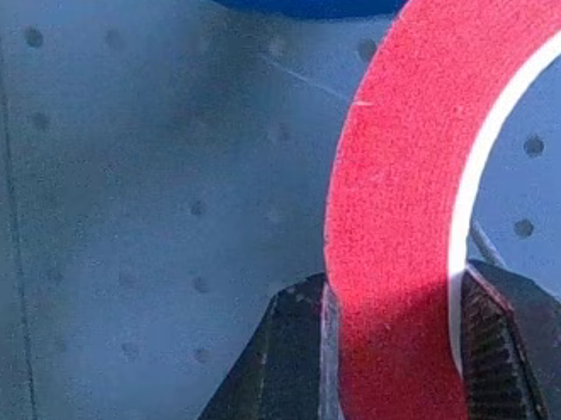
> Can you tell how far the point at column 99, row 320 is from the camera?
216 millimeters
> Which lies at the greater depth: the point at column 12, row 359 or the red tape at pixel column 388, row 261?
the point at column 12, row 359
> Which is the more faraway one, the point at column 536, row 56 or the point at column 320, row 85?
the point at column 320, row 85
> How far is the point at column 532, row 354 from where the picture was taken?
70 millimeters
